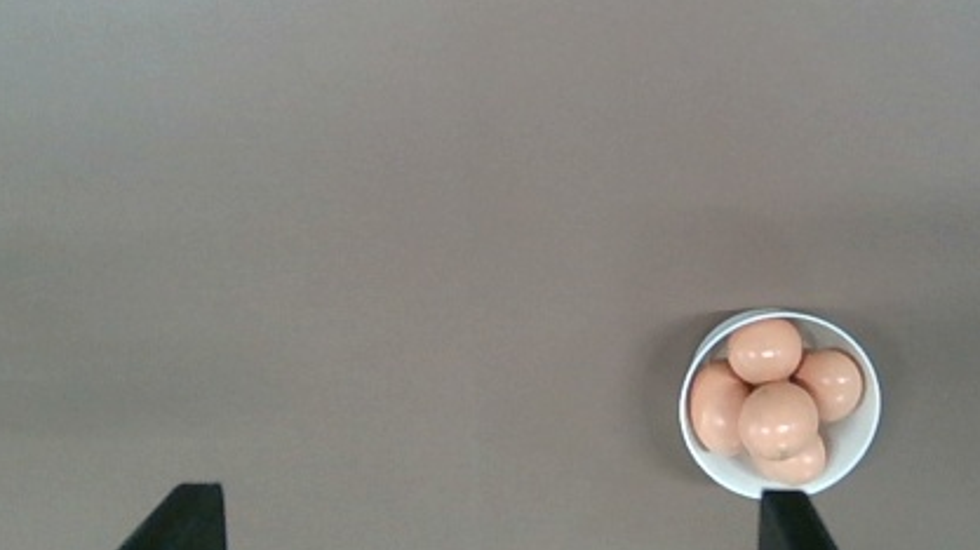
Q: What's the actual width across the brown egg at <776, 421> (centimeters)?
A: around 4.3 cm
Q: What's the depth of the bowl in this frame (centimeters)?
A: around 54.1 cm
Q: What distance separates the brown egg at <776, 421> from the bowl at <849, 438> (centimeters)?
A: around 6.4 cm
